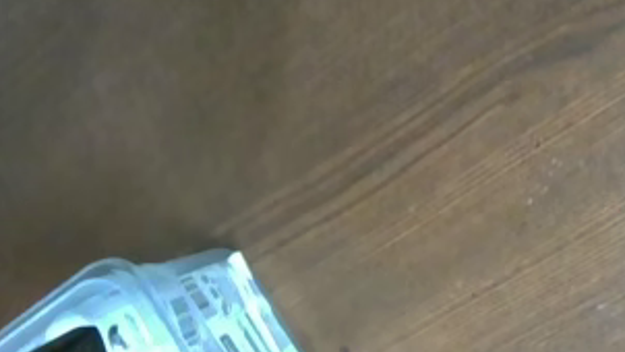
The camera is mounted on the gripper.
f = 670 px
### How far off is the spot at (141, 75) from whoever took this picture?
0.40 m.

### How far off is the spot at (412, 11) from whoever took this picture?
0.33 m.

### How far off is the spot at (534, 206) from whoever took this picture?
0.32 m.

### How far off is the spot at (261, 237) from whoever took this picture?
0.38 m.

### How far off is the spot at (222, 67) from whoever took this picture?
0.38 m.

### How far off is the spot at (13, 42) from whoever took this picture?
0.44 m.

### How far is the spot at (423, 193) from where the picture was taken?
0.34 m.

